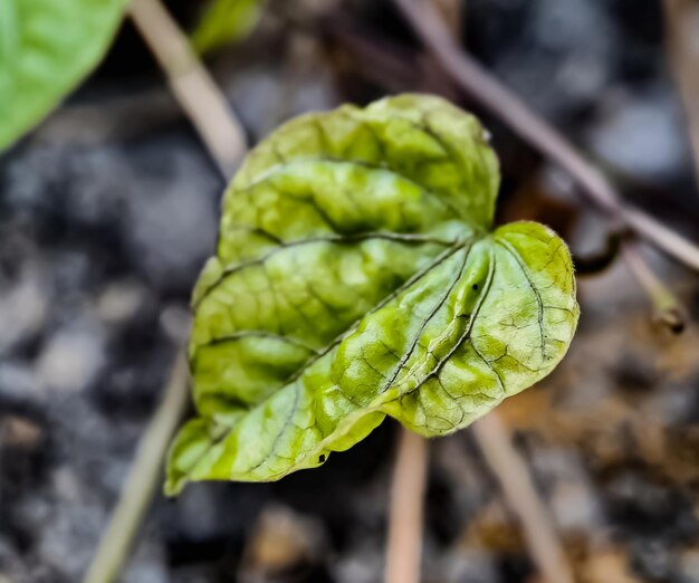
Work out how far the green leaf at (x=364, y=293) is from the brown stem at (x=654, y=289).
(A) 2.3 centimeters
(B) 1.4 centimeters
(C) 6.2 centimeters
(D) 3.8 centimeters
(D)
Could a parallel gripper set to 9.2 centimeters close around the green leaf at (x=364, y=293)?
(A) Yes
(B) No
(A)
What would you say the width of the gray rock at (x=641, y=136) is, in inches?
0.6 inches
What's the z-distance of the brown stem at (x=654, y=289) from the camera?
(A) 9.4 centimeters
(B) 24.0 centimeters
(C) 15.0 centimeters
(C)
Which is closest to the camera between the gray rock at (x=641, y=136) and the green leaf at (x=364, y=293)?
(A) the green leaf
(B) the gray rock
(A)
